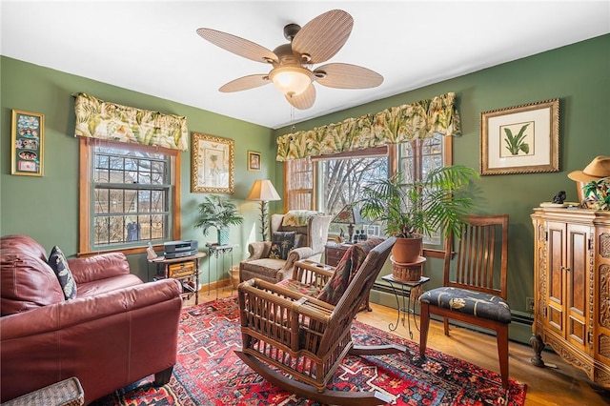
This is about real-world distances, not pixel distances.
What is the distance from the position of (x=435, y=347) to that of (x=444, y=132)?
2.00 metres

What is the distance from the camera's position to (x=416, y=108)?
2.90 m

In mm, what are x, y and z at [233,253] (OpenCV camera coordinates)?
(-1096, 772, 4156)

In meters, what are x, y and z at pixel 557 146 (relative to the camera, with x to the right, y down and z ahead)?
(2.07, -0.46, 2.21)

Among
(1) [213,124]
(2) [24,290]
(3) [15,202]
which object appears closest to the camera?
(2) [24,290]

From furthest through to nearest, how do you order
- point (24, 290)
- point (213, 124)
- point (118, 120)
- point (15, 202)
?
point (213, 124)
point (118, 120)
point (15, 202)
point (24, 290)

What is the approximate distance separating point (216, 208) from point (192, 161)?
721 mm

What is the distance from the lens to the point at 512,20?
187 centimetres

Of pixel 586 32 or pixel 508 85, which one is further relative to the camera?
pixel 508 85

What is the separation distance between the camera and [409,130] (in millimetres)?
2949

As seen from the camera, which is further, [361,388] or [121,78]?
[121,78]

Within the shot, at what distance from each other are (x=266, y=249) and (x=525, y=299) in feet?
9.07

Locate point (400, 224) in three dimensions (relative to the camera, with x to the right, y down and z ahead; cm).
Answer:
(81, 18, 229)

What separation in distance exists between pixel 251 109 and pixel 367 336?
3.13 m

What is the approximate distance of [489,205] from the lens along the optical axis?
8.39 feet

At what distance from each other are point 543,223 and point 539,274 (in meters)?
0.38

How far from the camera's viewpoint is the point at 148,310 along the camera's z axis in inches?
63.6

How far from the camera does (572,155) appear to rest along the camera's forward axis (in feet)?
7.06

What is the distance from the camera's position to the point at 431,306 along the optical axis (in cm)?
208

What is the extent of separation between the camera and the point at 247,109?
3.75 m

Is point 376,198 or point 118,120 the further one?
point 118,120

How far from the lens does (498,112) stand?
8.16 ft

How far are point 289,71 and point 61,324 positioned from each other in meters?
1.84
